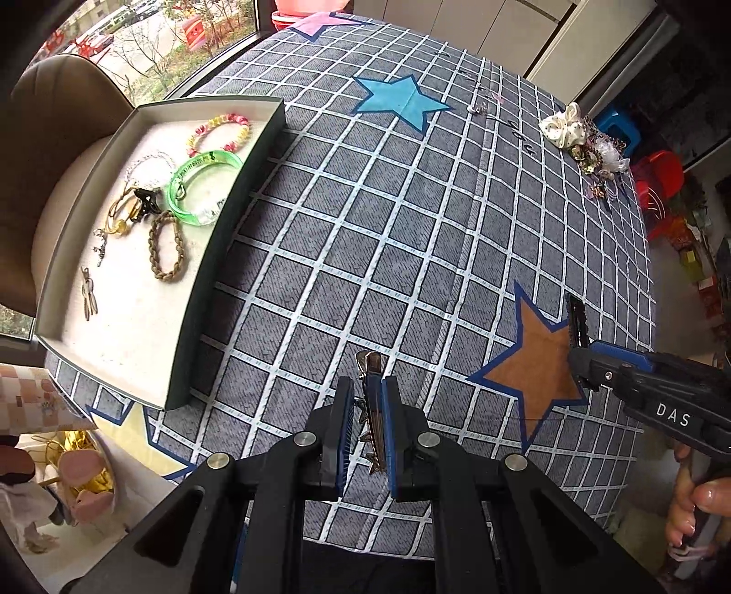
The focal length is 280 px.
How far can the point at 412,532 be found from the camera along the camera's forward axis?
18.5cm

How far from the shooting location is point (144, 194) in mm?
178

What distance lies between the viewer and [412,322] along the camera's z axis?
0.218m

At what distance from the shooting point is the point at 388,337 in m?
0.214

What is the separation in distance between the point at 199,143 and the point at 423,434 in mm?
321

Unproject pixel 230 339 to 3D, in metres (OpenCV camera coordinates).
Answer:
(-0.105, 0.021, 0.196)

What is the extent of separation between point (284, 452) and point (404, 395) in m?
0.147

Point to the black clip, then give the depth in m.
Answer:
(574,315), 0.179 m

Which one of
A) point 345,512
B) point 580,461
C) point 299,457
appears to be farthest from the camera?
point 580,461

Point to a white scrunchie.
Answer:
(564,126)

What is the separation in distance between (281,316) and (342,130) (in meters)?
0.199

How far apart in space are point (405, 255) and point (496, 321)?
0.327ft

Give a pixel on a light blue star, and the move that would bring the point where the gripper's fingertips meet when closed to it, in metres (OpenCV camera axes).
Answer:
(402, 101), offset (0.041, -0.292, 0.140)

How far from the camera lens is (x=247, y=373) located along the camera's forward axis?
0.193 meters

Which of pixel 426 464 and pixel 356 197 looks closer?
pixel 426 464

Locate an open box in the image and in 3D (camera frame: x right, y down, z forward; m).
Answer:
(215, 256), at (-0.116, -0.043, 0.188)

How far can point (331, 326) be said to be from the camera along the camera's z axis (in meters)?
0.210

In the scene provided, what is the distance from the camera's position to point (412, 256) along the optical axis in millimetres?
229

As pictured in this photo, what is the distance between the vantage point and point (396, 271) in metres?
0.226

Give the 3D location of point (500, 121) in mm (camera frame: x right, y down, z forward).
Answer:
(180, -262, 291)

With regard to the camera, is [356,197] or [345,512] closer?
[345,512]

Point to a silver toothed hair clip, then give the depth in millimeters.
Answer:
[373,366], 127 millimeters

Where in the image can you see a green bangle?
(206, 188)
